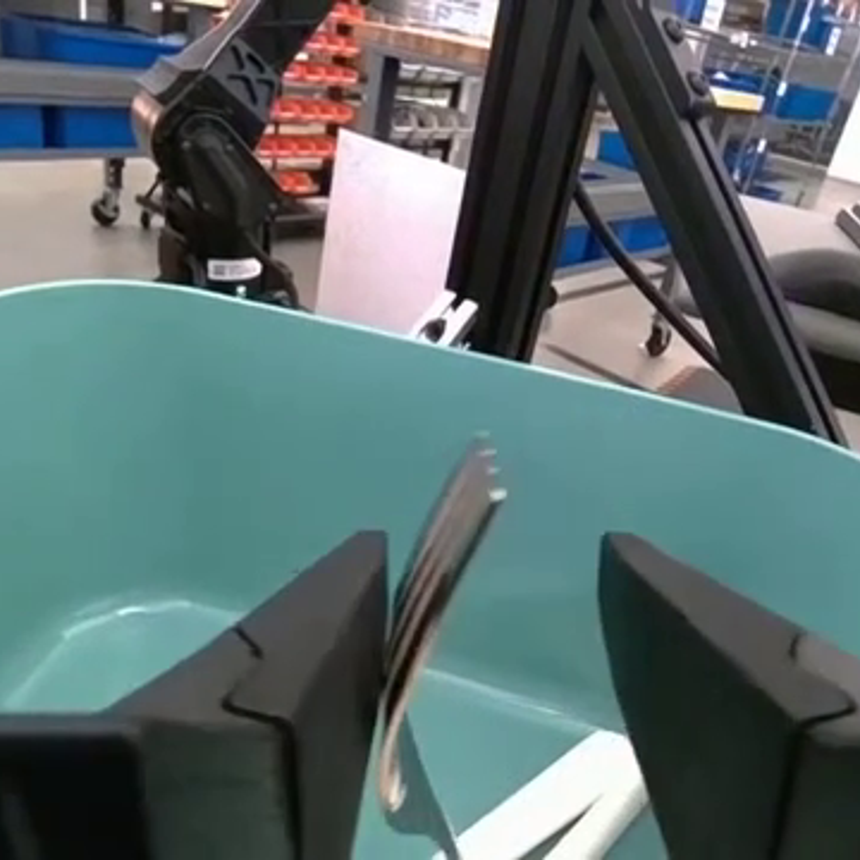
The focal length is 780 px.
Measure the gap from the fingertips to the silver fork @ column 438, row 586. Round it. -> About 2 cm.
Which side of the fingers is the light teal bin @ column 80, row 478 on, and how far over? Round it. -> For the light teal bin @ column 80, row 478: 12 cm left.
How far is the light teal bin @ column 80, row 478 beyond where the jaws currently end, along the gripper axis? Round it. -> Roughly 13 cm.
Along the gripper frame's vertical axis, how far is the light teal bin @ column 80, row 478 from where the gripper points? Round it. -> The TCP, moving up or down in the tool frame to center on the light teal bin @ column 80, row 478, needs to go 4 cm down.
